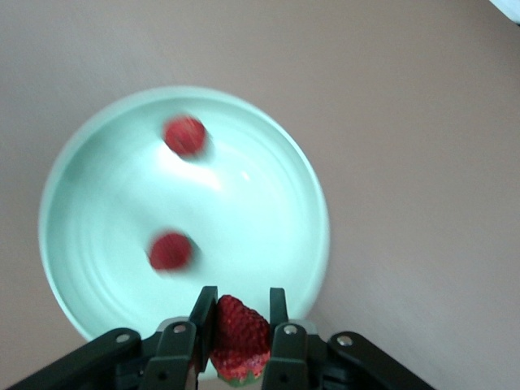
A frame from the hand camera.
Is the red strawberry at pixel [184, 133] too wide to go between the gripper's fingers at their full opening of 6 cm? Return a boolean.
False
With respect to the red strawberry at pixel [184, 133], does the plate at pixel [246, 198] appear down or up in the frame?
down
